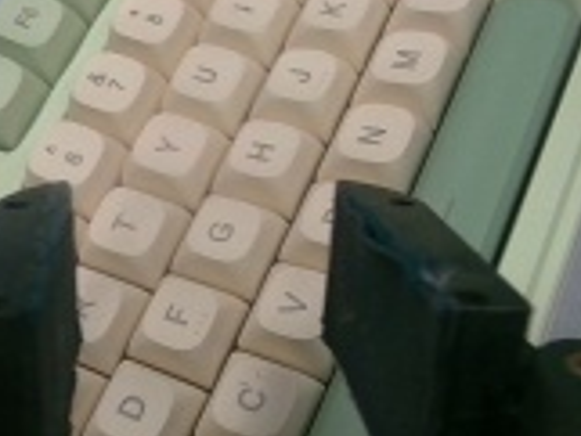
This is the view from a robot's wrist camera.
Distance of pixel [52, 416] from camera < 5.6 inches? Yes
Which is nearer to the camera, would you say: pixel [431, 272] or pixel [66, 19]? Pixel [431, 272]
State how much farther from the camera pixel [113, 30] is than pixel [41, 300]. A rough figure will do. 4 inches
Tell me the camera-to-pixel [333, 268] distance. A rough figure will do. 4 inches
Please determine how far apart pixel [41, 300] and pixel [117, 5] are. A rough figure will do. 5 inches
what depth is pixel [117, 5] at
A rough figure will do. 7 inches
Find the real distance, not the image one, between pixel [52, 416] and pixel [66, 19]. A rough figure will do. 5 inches
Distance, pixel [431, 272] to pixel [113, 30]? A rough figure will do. 4 inches
